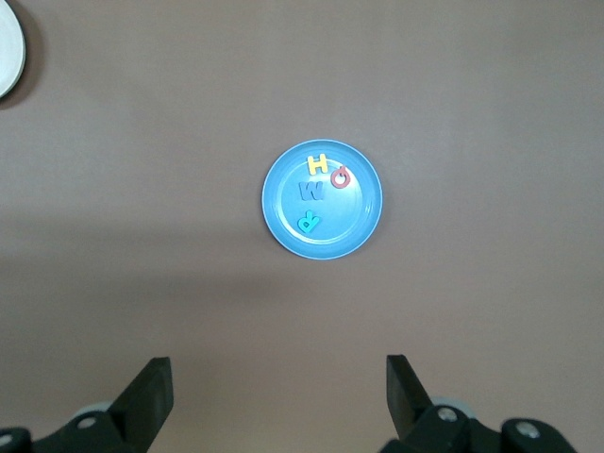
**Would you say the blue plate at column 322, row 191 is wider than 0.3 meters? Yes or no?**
No

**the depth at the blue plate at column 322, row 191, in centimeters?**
Roughly 61.7 centimeters

